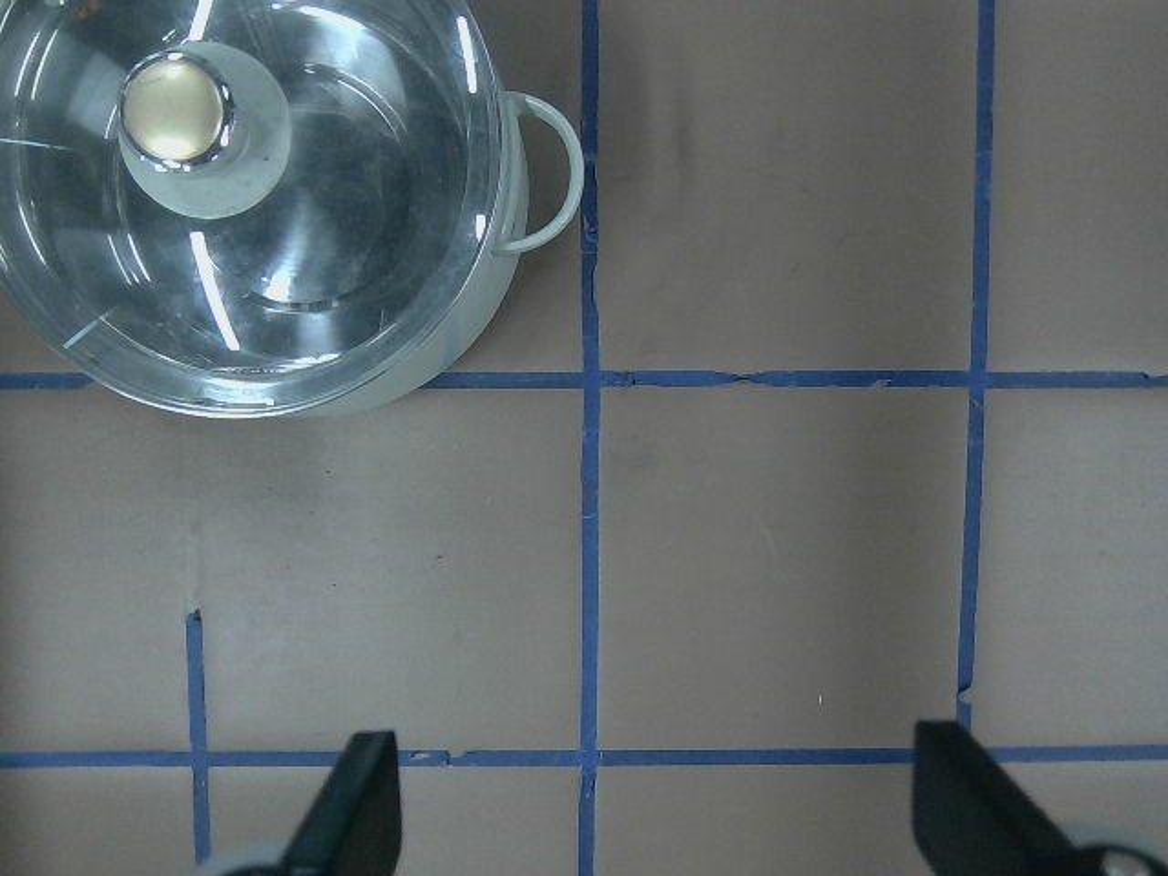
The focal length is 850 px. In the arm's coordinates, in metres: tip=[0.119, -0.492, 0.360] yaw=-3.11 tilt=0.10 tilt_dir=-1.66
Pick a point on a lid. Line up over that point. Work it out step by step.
Lid: at (249, 187)
Where the gripper would land: (603, 523)
Offset right in the image ~ -0.140 m
Offset up in the image ~ 0.159 m
Image right, in the arm's axes = (cos(yaw), sin(yaw)) = (cos(-3.11), sin(-3.11)) = (-1.000, -0.032)
Image up, in the arm's axes = (-sin(yaw), cos(yaw)) = (0.032, -1.000)
Move = offset right * image right + offset up * image up = -0.140 * (-1.000, -0.032) + 0.159 * (0.032, -1.000) = (0.145, -0.155) m
Target = tip + move = (0.119, -0.492) + (0.145, -0.155) = (0.264, -0.647) m
Length of the move = sqrt(0.145**2 + (-0.155)**2) = 0.212 m
Already lined up (within 0.02 m)? 0.212 >= 0.02, so no
